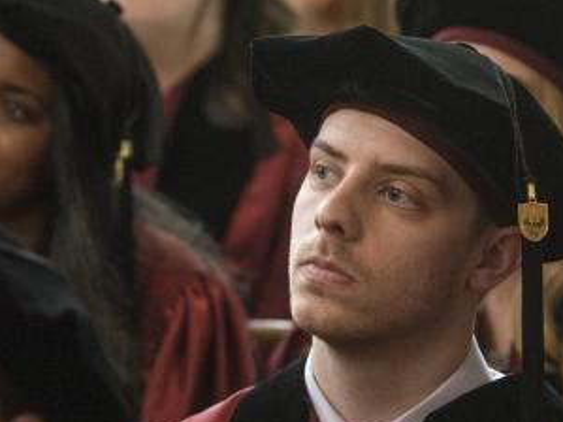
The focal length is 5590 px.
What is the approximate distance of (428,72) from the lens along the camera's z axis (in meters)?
8.71

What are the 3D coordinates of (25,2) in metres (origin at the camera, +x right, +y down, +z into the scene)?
(-0.53, -0.43, 11.65)

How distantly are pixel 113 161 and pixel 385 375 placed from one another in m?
2.92

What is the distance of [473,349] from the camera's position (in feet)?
30.0

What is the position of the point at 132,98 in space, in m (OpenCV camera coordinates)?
(-0.31, -0.24, 11.82)

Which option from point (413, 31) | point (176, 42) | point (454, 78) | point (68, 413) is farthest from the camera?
point (176, 42)

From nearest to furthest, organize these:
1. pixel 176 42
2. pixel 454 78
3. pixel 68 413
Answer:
pixel 68 413 → pixel 454 78 → pixel 176 42

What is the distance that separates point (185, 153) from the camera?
14633 mm

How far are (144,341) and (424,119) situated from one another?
130 inches

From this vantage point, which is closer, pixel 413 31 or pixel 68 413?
pixel 68 413

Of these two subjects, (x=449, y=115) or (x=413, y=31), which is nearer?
(x=449, y=115)

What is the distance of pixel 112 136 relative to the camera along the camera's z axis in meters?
11.7

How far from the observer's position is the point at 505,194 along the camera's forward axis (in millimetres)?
8917

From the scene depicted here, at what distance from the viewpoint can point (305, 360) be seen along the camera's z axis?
921cm

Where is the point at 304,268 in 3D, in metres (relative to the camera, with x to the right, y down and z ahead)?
(0.04, 0.09, 8.75)

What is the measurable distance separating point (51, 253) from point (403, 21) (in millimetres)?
895

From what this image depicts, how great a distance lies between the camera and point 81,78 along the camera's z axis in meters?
11.6

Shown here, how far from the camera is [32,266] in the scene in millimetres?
7168

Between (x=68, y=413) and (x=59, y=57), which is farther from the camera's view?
(x=59, y=57)

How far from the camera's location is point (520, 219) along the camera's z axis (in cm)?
871

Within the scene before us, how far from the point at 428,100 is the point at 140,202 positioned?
3842 mm

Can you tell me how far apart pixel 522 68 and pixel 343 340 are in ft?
7.06

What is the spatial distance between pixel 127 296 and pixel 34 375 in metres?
4.73
